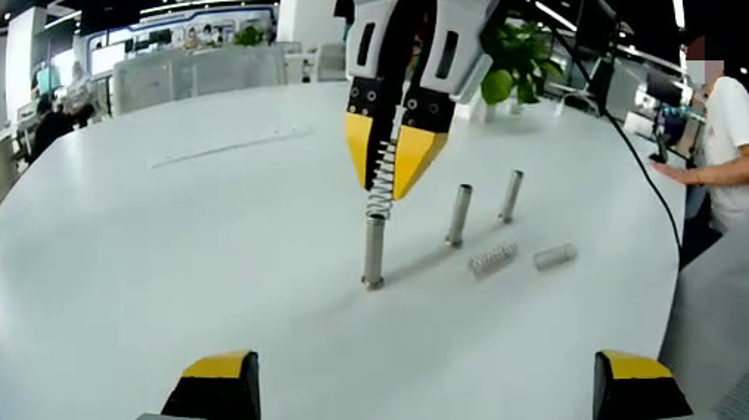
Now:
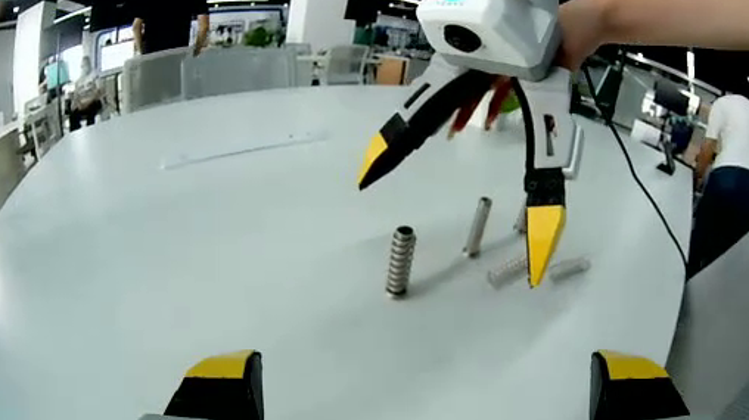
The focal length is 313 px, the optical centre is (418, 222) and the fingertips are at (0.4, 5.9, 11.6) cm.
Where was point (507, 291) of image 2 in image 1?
[489, 280]
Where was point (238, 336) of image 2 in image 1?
[224, 333]
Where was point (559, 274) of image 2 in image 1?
[544, 263]
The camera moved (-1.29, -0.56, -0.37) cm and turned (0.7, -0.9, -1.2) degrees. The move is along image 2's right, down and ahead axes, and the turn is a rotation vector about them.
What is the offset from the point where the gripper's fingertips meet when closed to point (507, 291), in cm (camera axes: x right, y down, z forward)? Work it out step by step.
In image 1: (489, 280)
Lens distortion: too large to triangulate
Depth ≈ 25.7 cm
Right of the camera ≈ 7.6 cm
Down from the camera ≈ 5.9 cm
Offset = (right, down, depth) - fingertips = (7.6, 5.9, 25.7) - (0.4, 5.9, 11.6) = (7.2, 0.0, 14.1) cm
If I closed now, would that point be between the fingertips? no
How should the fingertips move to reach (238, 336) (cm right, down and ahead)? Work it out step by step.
In image 1: (224, 333)
Lens distortion: too large to triangulate
Depth ≈ 17.4 cm
Right of the camera ≈ -12.1 cm
Down from the camera ≈ 7.7 cm
Offset = (right, down, depth) - fingertips = (-12.1, 7.7, 17.4) - (0.4, 5.9, 11.6) = (-12.5, 1.8, 5.8) cm
If I closed now, would that point be between the fingertips? no
